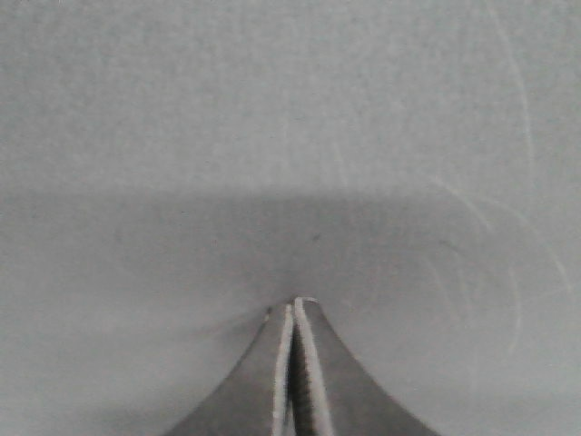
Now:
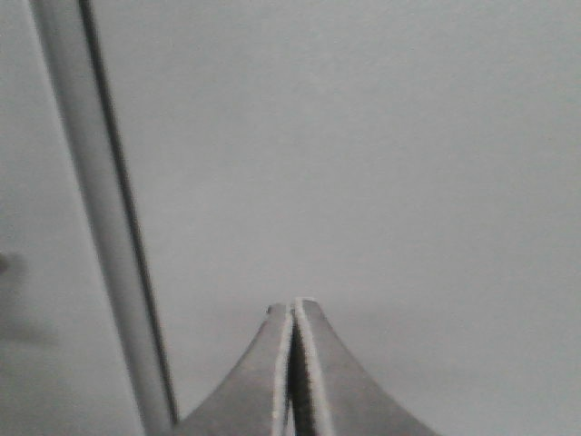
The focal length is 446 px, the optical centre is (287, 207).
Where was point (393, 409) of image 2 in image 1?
on the gripper
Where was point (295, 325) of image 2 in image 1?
on the gripper
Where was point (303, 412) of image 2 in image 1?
on the gripper
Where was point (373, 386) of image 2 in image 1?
on the gripper
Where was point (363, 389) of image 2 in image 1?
on the gripper
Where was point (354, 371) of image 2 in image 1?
on the gripper
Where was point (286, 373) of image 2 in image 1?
on the gripper
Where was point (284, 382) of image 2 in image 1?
on the gripper
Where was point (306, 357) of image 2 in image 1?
on the gripper
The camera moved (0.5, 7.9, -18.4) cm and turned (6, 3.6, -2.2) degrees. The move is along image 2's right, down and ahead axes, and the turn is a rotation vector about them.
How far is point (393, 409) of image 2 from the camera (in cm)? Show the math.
Match in image 1: it moves with the camera, so can't triangulate
Estimated depth ≈ 6.9 cm
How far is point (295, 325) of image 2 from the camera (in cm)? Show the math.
Match in image 1: it moves with the camera, so can't triangulate
Estimated depth ≈ 9.8 cm
